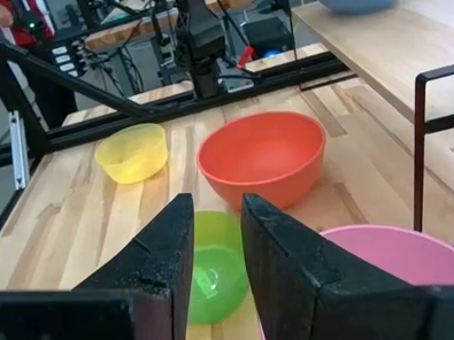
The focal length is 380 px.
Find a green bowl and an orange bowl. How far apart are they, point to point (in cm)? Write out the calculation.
Green bowl: pixel (220, 285), depth ~ 37.3 cm
Orange bowl: pixel (261, 155), depth ~ 50.0 cm
Offset in the image plane ~ 14.4 cm
Depth offset = 50.0 - 37.3 = 12.7 cm
Distance = sqrt(offset in the image plane**2 + depth offset**2) = sqrt(14.4**2 + 12.7**2) = 19.2 cm
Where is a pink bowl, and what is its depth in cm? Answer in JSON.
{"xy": [418, 259], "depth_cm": 27.1}
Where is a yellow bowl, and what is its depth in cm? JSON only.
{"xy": [138, 155], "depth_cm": 57.5}
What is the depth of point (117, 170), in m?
0.574
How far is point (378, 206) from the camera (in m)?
0.399
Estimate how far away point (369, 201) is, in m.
0.408
